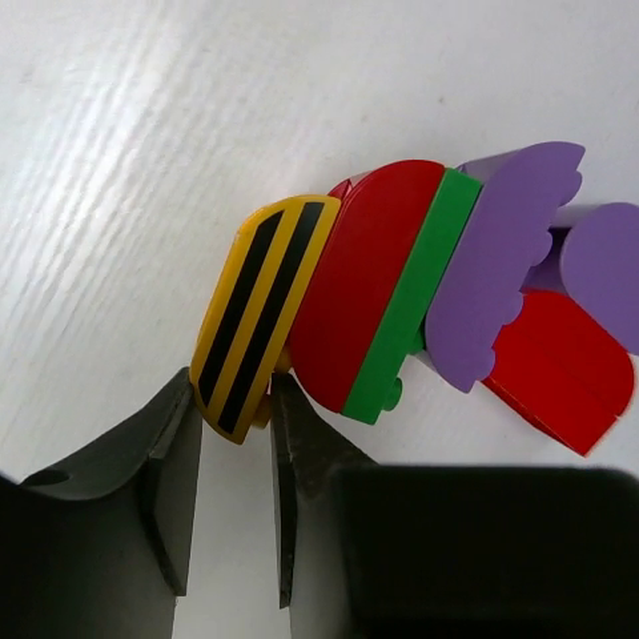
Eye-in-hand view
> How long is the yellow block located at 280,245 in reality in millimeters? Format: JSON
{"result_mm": 58}
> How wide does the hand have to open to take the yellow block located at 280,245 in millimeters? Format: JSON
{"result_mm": 19}
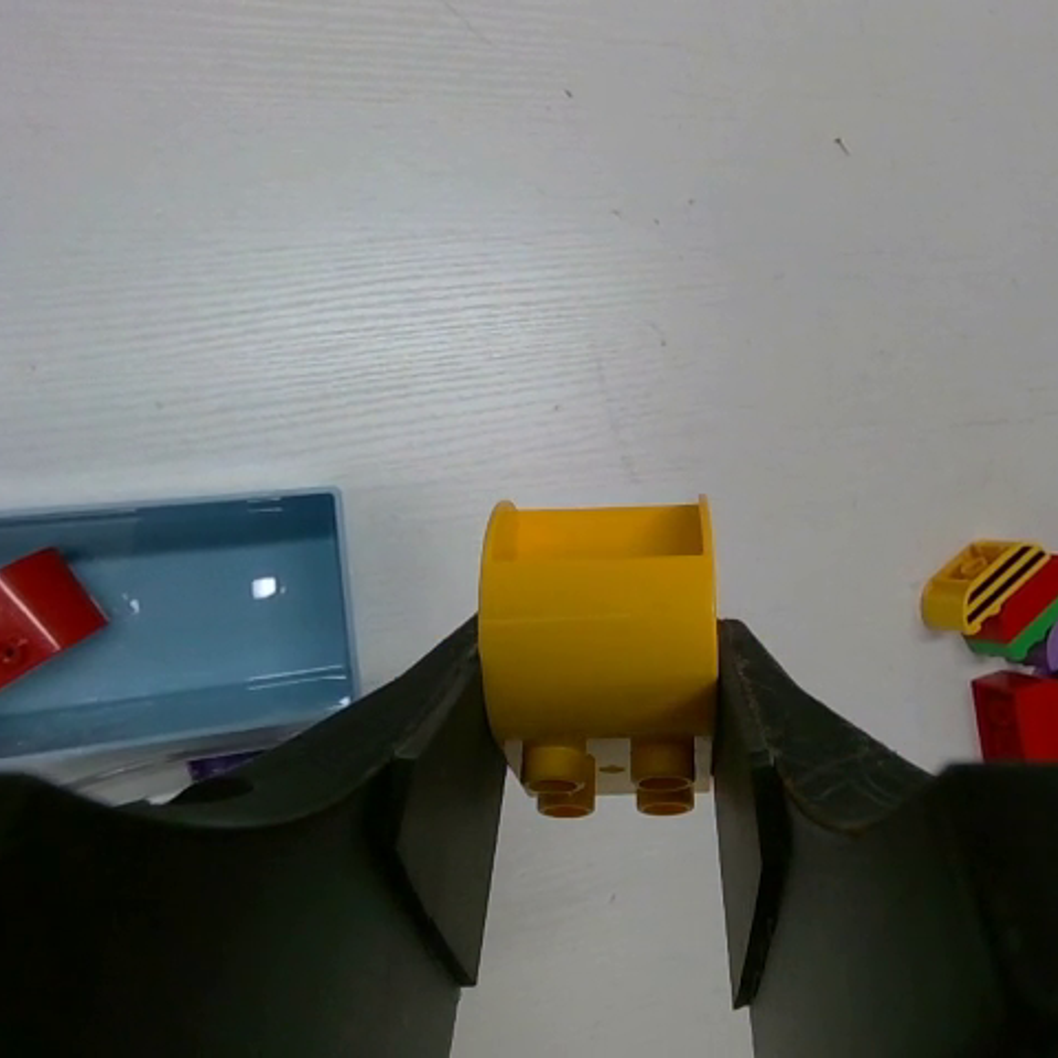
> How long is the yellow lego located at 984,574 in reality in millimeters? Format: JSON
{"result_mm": 59}
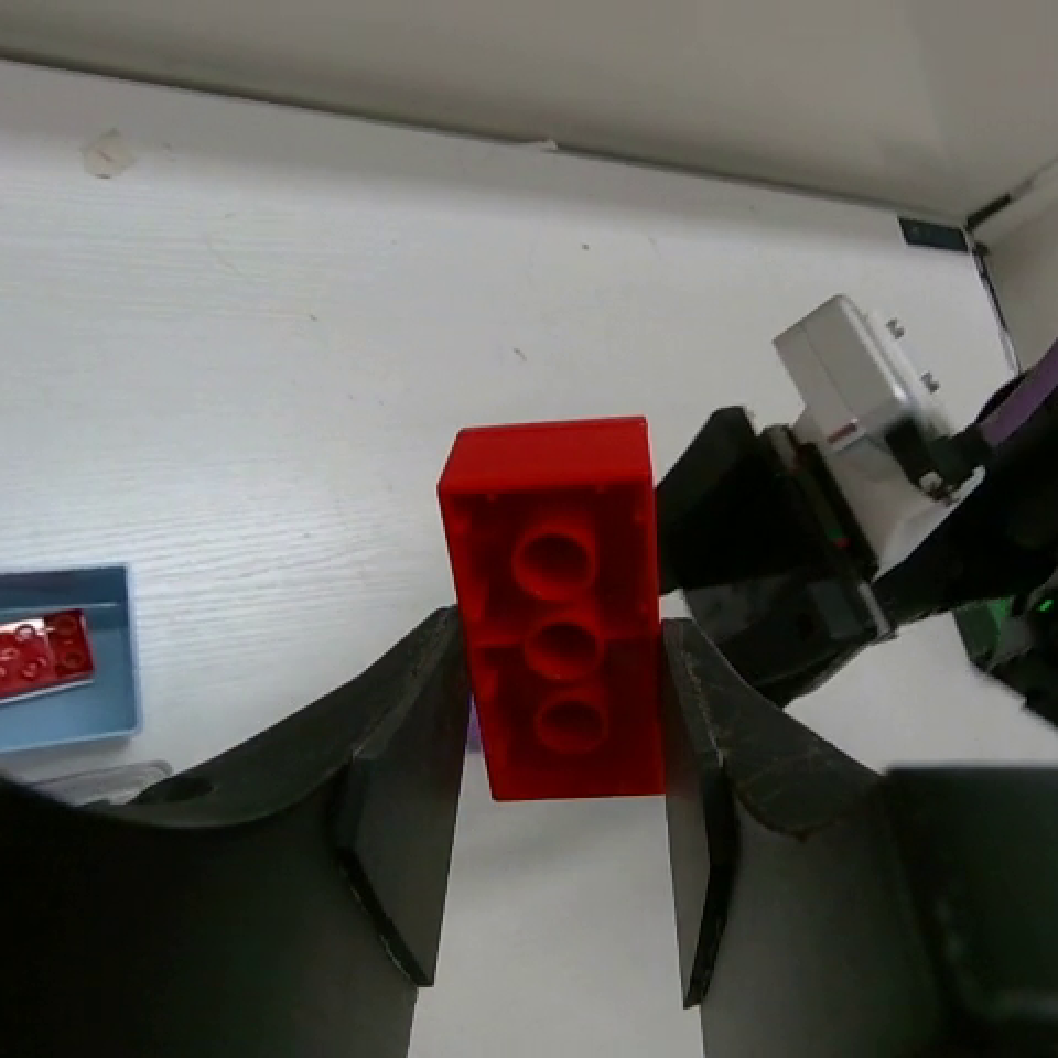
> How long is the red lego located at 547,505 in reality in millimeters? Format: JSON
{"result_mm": 66}
